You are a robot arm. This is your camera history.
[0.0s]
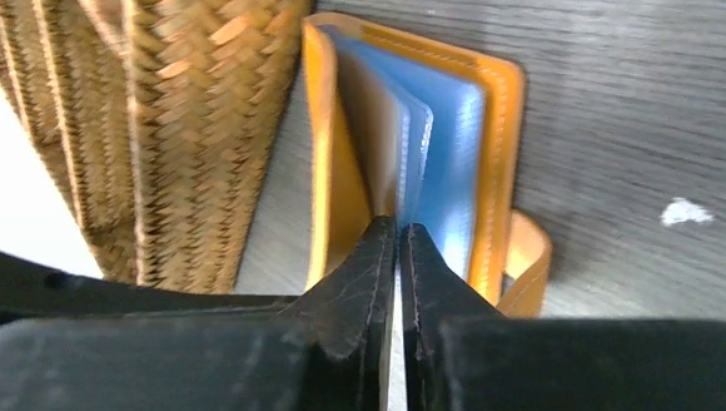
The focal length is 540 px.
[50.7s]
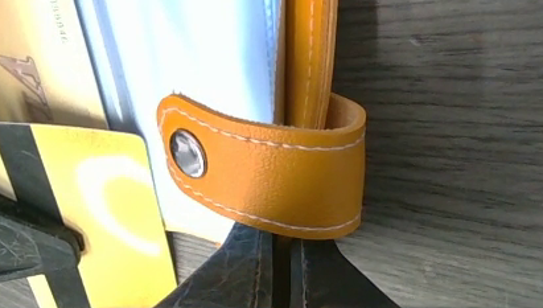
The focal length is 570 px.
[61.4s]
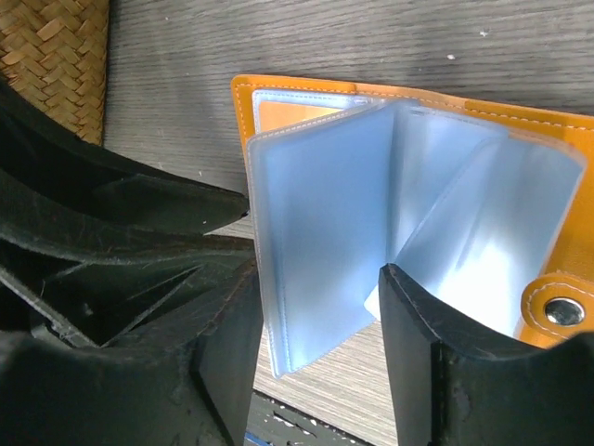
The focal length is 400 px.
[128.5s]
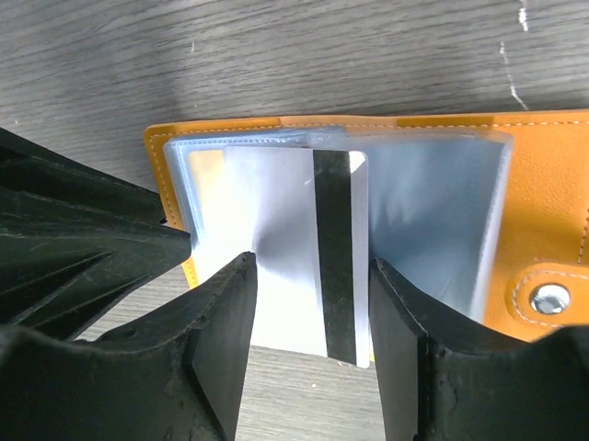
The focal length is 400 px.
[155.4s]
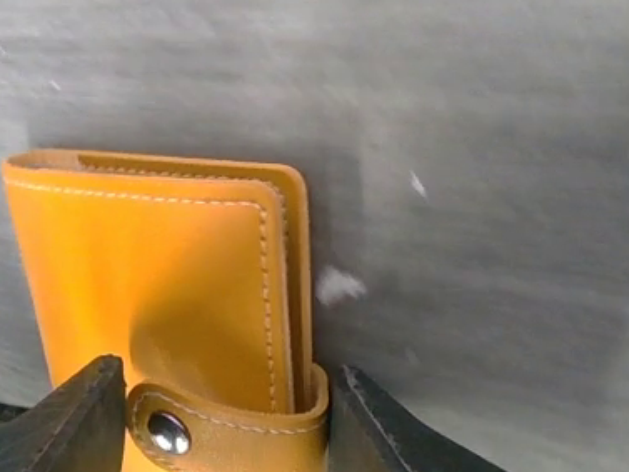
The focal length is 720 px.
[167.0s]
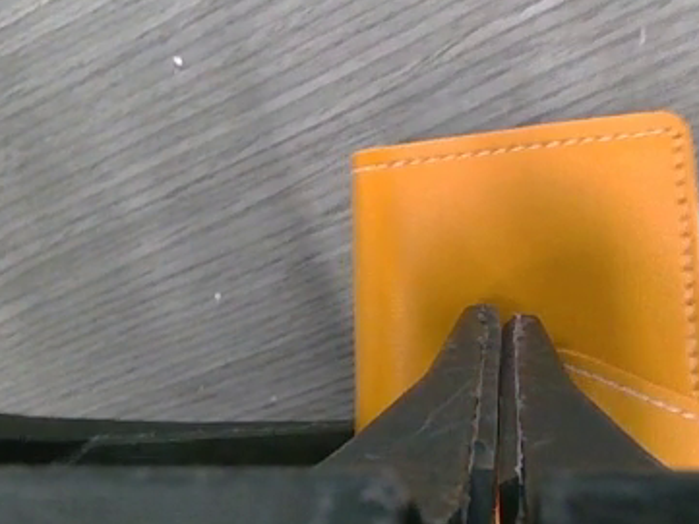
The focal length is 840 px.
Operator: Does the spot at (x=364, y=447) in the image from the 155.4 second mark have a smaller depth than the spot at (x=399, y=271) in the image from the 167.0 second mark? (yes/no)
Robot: Yes.
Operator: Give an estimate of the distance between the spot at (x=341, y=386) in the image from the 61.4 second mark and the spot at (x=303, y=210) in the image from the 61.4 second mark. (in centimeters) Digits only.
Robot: 16.5
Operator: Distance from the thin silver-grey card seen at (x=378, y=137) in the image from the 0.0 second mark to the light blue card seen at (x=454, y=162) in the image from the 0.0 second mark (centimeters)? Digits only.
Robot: 1.9
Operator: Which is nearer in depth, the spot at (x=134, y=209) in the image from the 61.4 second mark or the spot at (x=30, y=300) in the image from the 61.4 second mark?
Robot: spot at (x=30, y=300) in the image from the 61.4 second mark
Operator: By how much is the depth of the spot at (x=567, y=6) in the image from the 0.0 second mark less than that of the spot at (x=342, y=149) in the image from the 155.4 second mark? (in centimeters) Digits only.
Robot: 2.5
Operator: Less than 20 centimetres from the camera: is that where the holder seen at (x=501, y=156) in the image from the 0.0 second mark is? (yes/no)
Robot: Yes.
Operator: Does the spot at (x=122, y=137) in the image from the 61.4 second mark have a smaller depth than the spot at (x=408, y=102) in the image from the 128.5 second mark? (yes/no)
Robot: No.
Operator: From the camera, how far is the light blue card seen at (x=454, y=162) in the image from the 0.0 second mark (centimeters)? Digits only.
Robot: 12.7
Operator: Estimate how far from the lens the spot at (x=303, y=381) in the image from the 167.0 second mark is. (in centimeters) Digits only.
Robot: 18.6
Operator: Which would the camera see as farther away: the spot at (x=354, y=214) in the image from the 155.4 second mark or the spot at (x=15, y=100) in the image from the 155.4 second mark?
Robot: spot at (x=15, y=100) in the image from the 155.4 second mark
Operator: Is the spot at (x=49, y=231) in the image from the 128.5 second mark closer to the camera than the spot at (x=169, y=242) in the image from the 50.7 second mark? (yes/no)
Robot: Yes.
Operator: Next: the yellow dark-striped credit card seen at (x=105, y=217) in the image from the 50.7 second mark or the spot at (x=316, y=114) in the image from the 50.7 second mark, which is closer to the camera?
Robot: spot at (x=316, y=114) in the image from the 50.7 second mark
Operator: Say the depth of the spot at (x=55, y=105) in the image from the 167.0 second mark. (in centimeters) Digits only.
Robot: 21.1
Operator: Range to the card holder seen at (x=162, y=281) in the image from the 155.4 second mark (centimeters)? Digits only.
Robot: 14.0
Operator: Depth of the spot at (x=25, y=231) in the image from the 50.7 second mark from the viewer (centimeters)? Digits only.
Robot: 18.4
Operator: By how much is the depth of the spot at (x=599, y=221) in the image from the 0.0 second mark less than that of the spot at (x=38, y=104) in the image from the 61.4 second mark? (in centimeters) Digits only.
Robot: 9.1
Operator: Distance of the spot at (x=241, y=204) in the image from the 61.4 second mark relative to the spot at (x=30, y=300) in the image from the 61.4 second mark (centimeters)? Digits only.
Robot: 10.5
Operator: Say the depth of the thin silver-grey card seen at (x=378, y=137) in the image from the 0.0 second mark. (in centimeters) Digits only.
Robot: 12.8
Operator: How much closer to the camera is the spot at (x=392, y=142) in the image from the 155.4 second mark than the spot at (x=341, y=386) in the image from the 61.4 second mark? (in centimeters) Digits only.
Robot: 11.4
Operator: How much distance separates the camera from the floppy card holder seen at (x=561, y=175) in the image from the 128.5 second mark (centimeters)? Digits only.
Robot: 11.1
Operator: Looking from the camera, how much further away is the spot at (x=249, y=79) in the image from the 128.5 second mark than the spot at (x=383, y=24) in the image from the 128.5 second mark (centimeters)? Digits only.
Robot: 2.3
